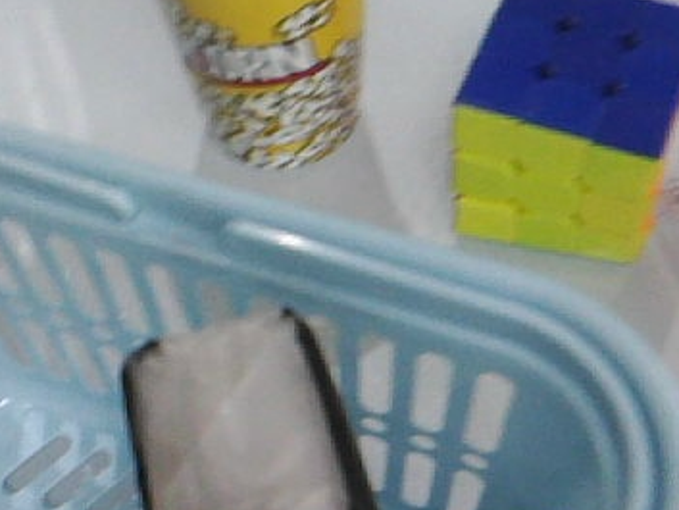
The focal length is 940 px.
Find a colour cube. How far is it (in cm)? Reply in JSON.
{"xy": [568, 101], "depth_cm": 40.0}
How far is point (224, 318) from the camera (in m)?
0.322
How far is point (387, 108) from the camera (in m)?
0.520
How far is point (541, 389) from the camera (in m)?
0.273
